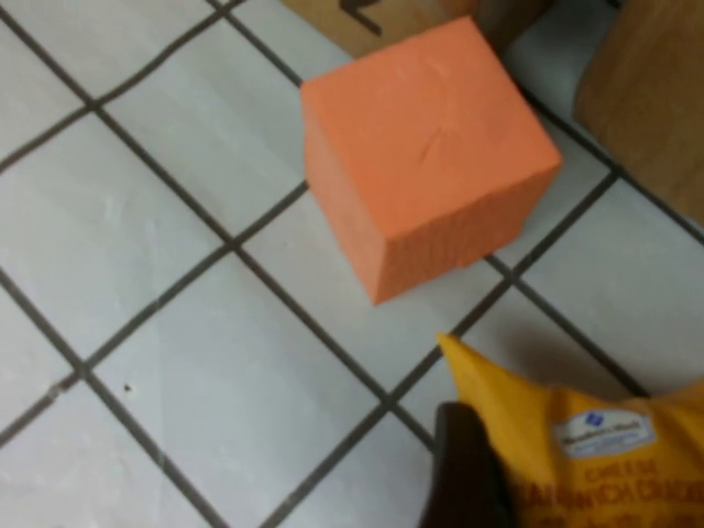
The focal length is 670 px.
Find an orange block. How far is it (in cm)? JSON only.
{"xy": [431, 160], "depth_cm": 11.4}
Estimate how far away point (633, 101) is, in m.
0.14
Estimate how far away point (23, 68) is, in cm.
15.4
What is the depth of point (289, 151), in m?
0.15
